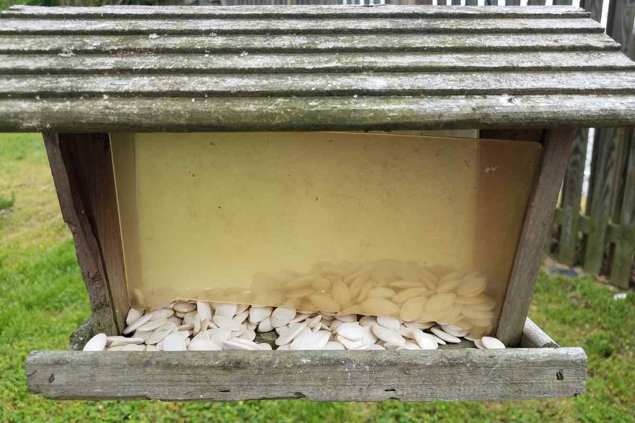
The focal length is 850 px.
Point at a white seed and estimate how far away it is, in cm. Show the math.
Location: (309, 341)
Edge pixels: (289, 344), (328, 338)
Size in pixels = √((328 - 289)² + (344 - 338)²) = 39 px
Physical size ≈ 2.1 cm
Depth = focal length · physical size / size in pixels = 850 · 2.1 / 39 = 45.8 cm
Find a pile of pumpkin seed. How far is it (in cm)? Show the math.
Location: (277, 323)
Edge pixels: (90, 339), (502, 346)
Size in pixels = √((502 - 90)² + (346 - 339)²) = 412 px
Physical size ≈ 22.7 cm
Depth = focal length · physical size / size in pixels = 850 · 22.7 / 412 = 46.8 cm
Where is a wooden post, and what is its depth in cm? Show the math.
Location: (534, 235)
Edge pixels: (506, 343), (563, 128)
Size in pixels = √((563 - 506)² + (343 - 128)²) = 222 px
Physical size ≈ 11.5 cm
Depth = focal length · physical size / size in pixels = 850 · 11.5 / 222 = 44.0 cm
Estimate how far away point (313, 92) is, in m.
0.39
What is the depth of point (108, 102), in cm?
38.0
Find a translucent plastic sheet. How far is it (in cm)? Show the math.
Location: (324, 221)
Edge pixels: (120, 212), (520, 228)
Size in pixels = √((520 - 120)² + (228 - 212)²) = 400 px
Physical size ≈ 21.3 cm
Depth = focal length · physical size / size in pixels = 850 · 21.3 / 400 = 45.3 cm
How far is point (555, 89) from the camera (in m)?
0.39
